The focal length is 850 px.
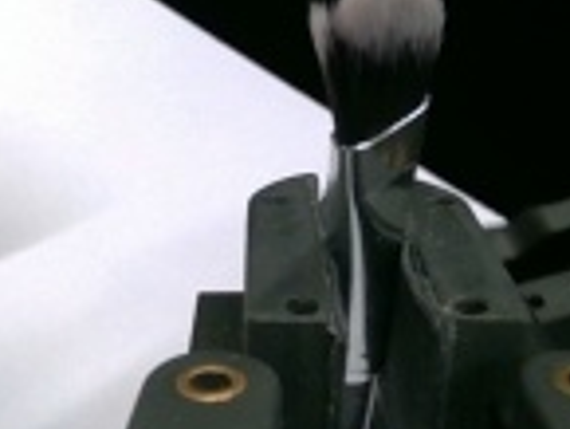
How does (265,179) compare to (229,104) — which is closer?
(265,179)

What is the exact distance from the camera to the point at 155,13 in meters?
0.563

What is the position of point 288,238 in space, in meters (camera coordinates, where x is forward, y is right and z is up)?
(0.095, 0.000, -0.003)

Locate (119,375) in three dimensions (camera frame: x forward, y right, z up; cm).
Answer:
(29.4, -5.7, -5.6)

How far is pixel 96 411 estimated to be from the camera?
278mm

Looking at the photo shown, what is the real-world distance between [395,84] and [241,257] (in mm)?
293

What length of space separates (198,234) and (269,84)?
0.602 ft

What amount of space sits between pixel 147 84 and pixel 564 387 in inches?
16.68

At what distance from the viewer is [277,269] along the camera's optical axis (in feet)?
0.294

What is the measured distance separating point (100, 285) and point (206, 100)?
18.6 centimetres

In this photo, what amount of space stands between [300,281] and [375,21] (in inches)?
1.08

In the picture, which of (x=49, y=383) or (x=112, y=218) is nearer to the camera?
(x=49, y=383)

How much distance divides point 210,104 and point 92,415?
24.6cm

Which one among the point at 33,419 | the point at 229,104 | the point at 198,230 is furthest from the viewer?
the point at 229,104

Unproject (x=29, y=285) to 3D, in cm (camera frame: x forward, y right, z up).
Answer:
(31.3, -9.5, -2.6)

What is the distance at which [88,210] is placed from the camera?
0.363 meters

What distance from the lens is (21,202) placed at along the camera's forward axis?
1.147 ft

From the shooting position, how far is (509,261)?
183 millimetres

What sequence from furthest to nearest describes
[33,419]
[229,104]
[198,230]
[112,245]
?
[229,104] → [198,230] → [112,245] → [33,419]

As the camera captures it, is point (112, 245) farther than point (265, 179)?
No

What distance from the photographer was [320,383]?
0.267 feet

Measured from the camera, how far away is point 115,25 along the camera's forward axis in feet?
1.723

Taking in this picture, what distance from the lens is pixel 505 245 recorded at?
185 mm
